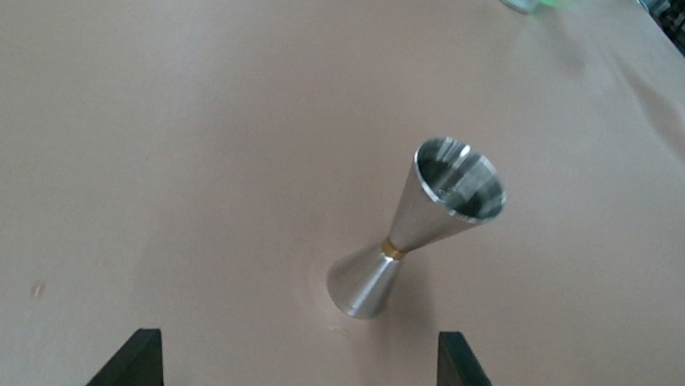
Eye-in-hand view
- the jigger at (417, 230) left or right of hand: Right
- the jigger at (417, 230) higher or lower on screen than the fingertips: Higher
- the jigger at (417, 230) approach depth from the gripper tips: 6.4 centimeters
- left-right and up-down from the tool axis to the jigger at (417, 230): 5.2 centimeters to the right, 2.4 centimeters up
